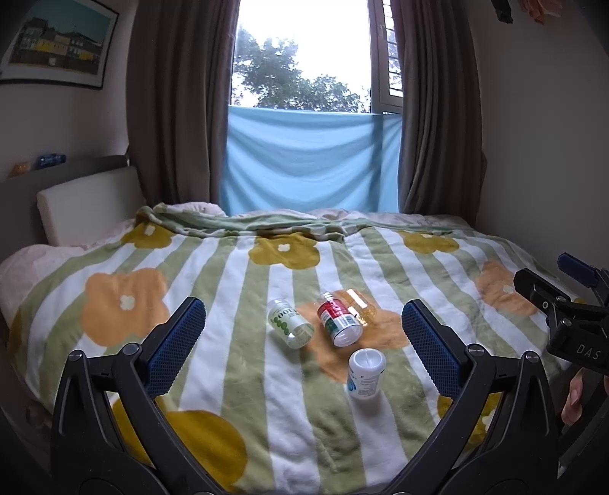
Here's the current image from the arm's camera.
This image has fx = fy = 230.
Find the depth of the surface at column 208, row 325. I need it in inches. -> Roughly 18.3 in.
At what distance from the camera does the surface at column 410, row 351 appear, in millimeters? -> Around 397 mm.
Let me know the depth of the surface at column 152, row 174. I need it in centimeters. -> About 104.4 cm from the camera.
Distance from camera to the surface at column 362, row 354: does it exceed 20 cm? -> yes
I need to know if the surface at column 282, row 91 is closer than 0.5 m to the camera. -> no
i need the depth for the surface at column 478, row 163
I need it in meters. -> The surface at column 478, row 163 sits about 1.116 m away.
